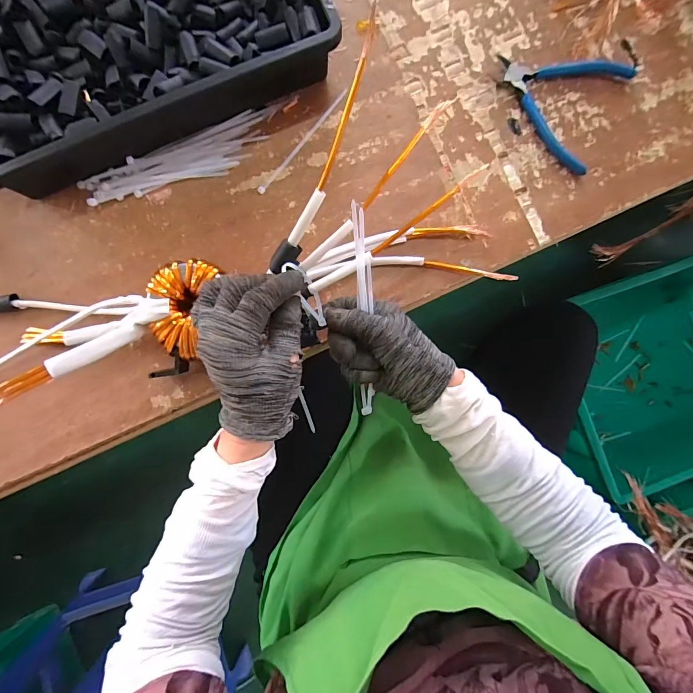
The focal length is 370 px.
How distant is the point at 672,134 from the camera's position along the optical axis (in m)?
0.398

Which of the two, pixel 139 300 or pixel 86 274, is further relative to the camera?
pixel 86 274

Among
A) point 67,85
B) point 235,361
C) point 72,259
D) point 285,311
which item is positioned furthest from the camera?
point 72,259

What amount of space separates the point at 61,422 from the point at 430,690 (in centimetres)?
39.3

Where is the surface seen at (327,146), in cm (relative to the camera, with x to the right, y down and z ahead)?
(-2.1, -21.7, 39.7)

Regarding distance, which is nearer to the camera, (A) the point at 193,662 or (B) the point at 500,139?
(A) the point at 193,662

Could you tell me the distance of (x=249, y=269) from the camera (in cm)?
39.2

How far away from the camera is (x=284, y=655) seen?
1.043ft

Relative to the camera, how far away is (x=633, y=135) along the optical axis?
0.398 m

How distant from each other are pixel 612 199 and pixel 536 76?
157 millimetres

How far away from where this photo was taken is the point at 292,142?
1.305ft

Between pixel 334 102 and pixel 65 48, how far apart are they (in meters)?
0.264

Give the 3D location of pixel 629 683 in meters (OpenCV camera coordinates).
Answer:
(0.160, 0.190, 0.208)

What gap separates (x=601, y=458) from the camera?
28.84 inches

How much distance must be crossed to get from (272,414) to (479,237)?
0.916 ft

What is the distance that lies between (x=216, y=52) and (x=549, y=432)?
2.193 ft

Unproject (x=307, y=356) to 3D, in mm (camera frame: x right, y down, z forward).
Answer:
(-41, 10, 383)

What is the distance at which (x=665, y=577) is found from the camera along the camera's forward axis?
0.885ft

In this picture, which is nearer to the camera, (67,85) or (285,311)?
(285,311)

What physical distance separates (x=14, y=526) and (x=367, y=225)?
1366mm

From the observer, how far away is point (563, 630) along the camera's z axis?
0.254 m

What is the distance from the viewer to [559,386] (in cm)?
58.5

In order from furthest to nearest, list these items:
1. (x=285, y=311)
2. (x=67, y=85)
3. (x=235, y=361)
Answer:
1. (x=67, y=85)
2. (x=285, y=311)
3. (x=235, y=361)
